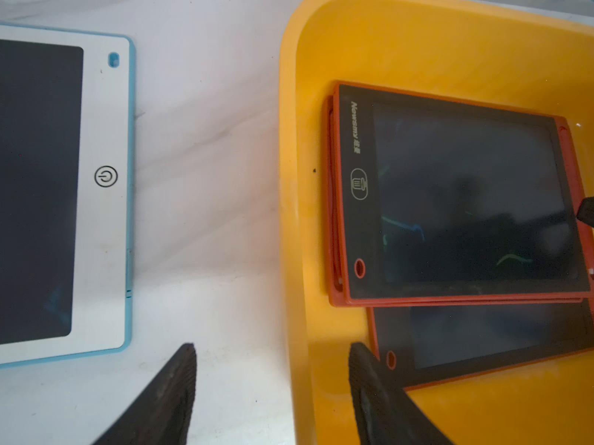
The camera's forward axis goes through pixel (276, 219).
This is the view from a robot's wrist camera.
Input: where's the blue-edged white tablet relative to the fingertips? xyz in meters, axes x forward, y left, z up
Output: (0.055, 0.149, 0.116)
